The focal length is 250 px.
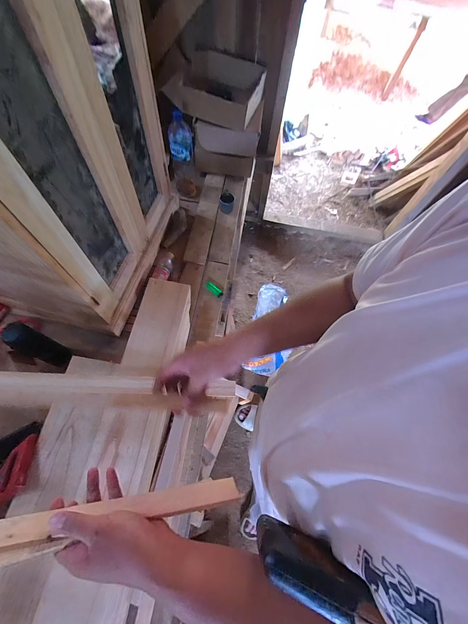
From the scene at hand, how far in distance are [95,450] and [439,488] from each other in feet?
1.807

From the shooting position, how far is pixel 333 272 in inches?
68.29

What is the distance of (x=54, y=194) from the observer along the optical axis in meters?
0.482

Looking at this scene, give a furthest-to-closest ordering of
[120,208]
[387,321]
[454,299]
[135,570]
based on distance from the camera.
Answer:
[120,208]
[135,570]
[387,321]
[454,299]

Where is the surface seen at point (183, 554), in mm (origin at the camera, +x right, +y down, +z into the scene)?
(-59, 283, 290)

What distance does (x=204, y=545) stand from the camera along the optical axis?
308 millimetres

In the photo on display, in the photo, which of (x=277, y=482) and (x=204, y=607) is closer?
(x=204, y=607)

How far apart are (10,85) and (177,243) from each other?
621 millimetres

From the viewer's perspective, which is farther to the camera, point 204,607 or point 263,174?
point 263,174

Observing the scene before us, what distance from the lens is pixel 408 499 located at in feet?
0.570

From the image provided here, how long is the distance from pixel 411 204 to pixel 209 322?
5.136ft

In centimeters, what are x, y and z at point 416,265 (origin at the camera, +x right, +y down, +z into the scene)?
(17.0, -4.4, 23.7)

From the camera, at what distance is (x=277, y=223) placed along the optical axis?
183.8cm

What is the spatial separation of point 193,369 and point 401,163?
2546 millimetres

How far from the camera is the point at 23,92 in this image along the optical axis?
0.387m

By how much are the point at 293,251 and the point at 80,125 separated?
4.867ft

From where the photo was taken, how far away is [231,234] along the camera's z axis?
103.2cm

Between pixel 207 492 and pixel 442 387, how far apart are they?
1.086ft

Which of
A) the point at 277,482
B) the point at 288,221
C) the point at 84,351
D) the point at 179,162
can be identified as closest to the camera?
the point at 277,482

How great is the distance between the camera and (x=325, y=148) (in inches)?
92.33

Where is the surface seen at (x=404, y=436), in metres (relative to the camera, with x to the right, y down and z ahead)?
(0.130, 0.095, 0.192)

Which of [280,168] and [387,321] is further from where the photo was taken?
[280,168]

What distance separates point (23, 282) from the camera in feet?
2.028
